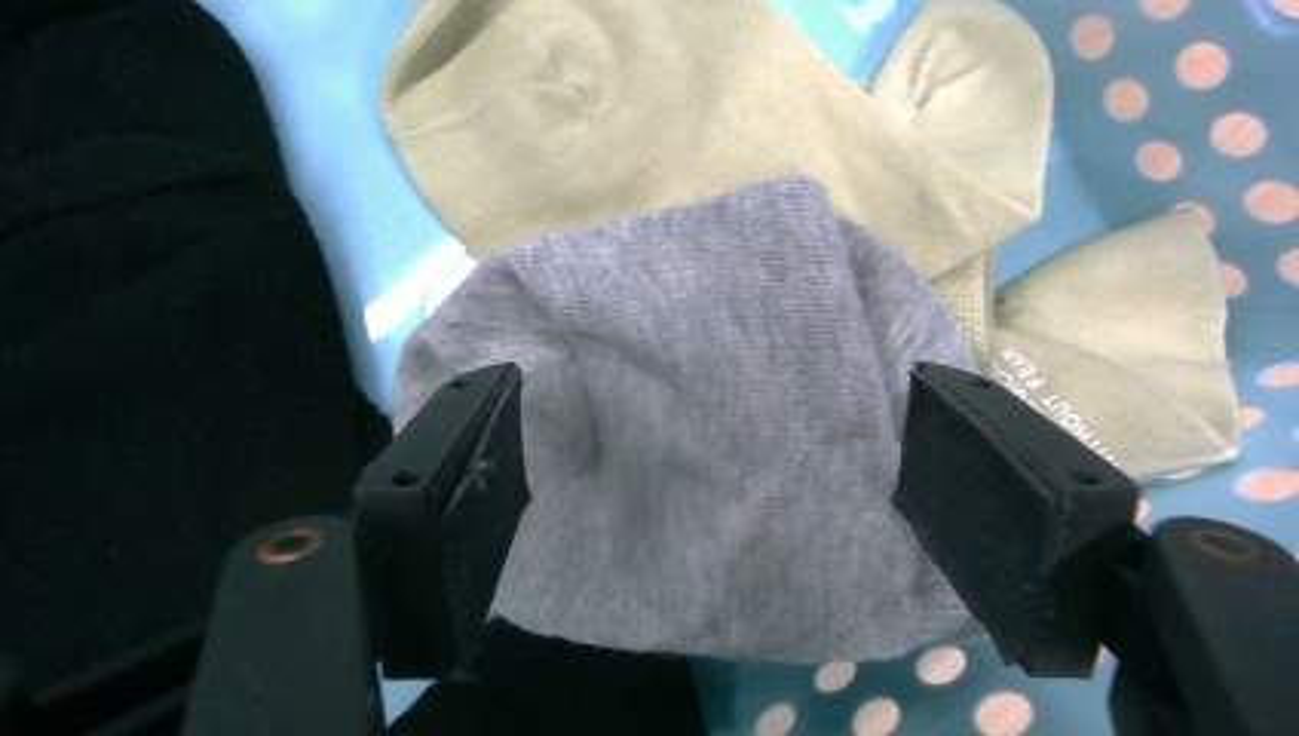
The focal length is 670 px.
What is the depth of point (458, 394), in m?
0.089
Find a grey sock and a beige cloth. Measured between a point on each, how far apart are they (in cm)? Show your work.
Grey sock: pixel (715, 329), depth ≈ 11.5 cm
Beige cloth: pixel (583, 111), depth ≈ 13.5 cm
Gap across the image ≈ 5.2 cm
Depth gap = 13.5 − 11.5 = 2.0 cm
Straight-line distance = √(gap across the image² + depth gap²) = √(5.2² + 2.0²) = 5.6 cm
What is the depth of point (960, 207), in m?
0.130
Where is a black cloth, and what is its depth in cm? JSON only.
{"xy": [191, 427], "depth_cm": 11.6}
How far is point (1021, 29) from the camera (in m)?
0.142
